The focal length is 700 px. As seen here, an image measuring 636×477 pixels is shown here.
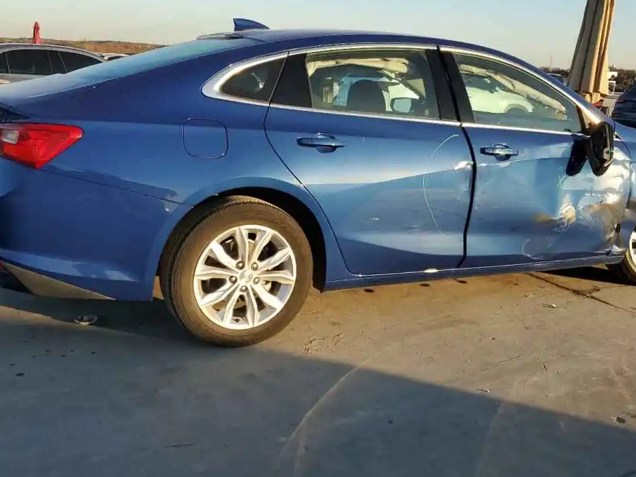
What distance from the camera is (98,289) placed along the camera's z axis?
10.7 feet

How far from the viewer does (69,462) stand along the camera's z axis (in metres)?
2.54

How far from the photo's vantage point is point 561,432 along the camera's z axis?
285 cm

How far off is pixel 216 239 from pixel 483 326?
1.64 m

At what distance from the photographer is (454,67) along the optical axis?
3902 mm

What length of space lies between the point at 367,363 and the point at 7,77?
8.21 m

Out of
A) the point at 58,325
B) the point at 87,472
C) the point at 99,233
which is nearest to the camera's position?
the point at 87,472

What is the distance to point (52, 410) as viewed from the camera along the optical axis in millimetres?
2881

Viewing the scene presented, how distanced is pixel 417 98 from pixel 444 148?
31 cm

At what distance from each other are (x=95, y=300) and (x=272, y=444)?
5.85ft

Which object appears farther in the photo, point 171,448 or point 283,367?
point 283,367

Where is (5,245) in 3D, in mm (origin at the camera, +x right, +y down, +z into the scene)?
(-1408, 33, 3193)

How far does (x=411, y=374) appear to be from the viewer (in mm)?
3315

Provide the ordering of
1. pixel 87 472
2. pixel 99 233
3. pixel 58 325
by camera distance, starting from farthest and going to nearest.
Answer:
pixel 58 325
pixel 99 233
pixel 87 472

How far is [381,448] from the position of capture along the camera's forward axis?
106 inches

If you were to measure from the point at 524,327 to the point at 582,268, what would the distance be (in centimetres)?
150

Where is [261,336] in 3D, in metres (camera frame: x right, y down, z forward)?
(-0.29, 0.50, 3.56)

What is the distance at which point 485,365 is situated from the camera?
3.45 m

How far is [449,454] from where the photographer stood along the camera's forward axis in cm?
267

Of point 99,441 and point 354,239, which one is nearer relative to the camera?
point 99,441

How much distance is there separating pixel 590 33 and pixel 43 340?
33.8 ft

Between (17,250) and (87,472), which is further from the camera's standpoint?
(17,250)

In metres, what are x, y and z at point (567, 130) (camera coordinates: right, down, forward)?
(1.49, -0.65, 4.14)
